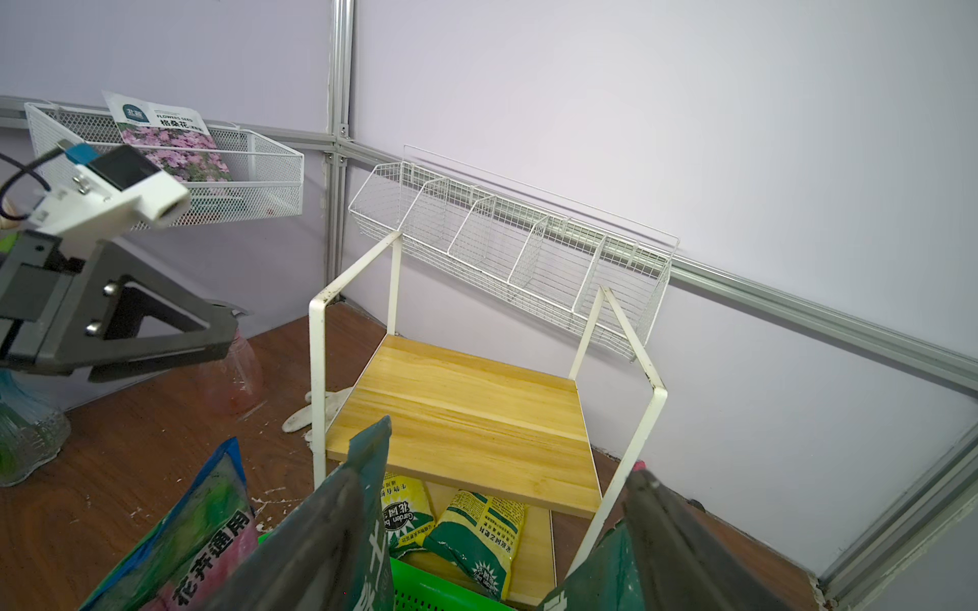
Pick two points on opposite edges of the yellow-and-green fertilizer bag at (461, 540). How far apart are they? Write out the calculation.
Actual span ≈ 11.3 cm
Edge pixels: (429, 533), (516, 553)
Span in the image = √((516 - 429)² + (553 - 533)²) = 89 px
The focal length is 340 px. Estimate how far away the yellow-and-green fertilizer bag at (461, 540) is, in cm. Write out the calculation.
Depth = focal length × actual span / span in the image = 340 × 11.3 / 89 = 43.2 cm
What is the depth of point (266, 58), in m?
0.617
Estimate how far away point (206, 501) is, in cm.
25.0
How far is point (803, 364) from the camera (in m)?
0.522
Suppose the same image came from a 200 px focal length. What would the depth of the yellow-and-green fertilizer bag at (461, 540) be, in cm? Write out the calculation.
Depth = focal length × actual span / span in the image = 200 × 11.3 / 89 = 25.4 cm
